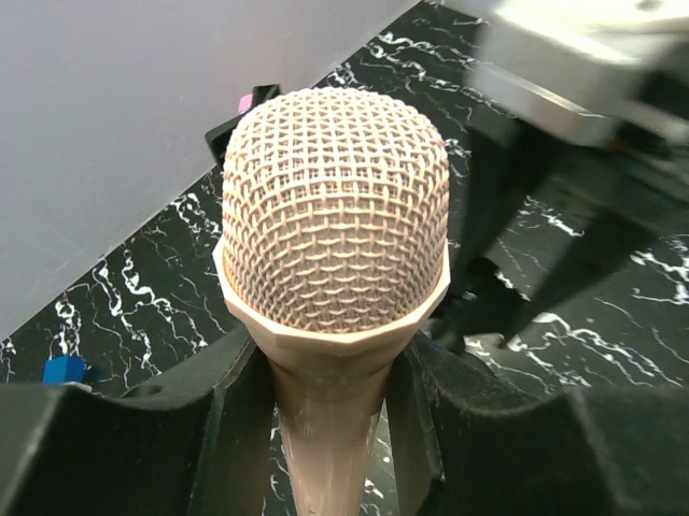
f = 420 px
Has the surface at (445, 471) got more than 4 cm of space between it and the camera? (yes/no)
yes
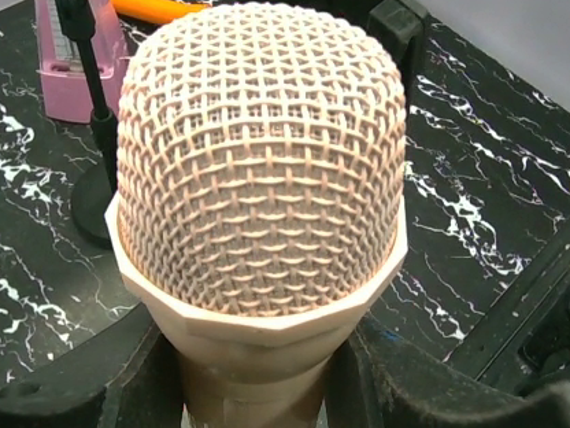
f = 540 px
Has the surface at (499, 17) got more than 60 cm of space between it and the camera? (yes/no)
yes
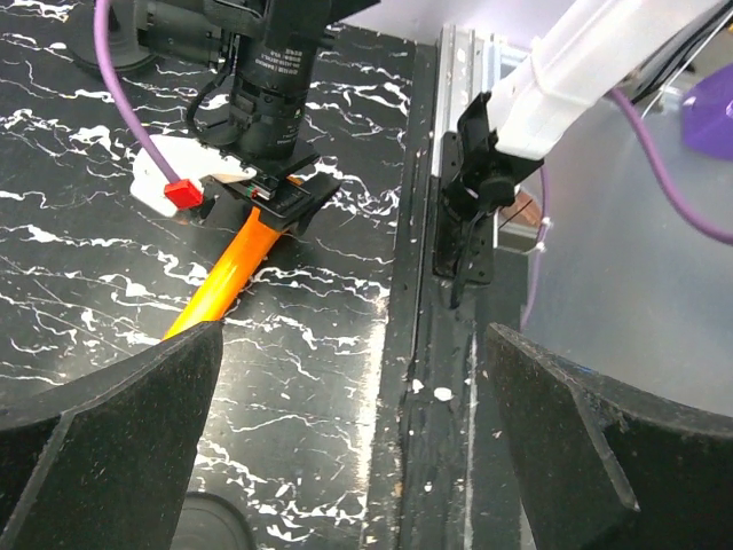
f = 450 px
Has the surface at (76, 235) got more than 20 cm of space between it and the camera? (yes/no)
yes
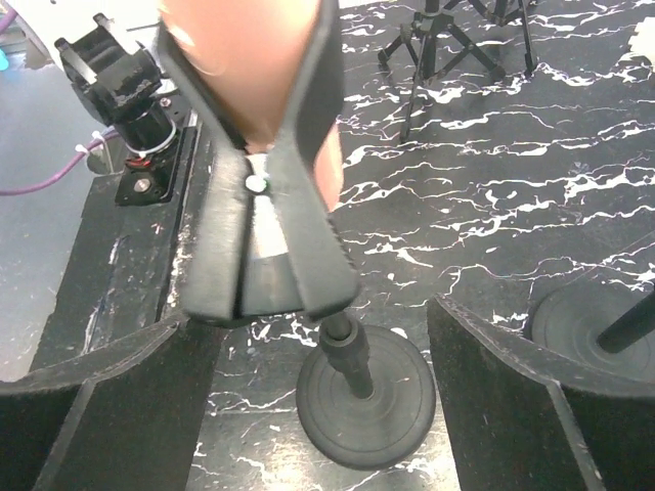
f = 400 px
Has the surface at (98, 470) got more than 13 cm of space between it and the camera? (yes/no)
no
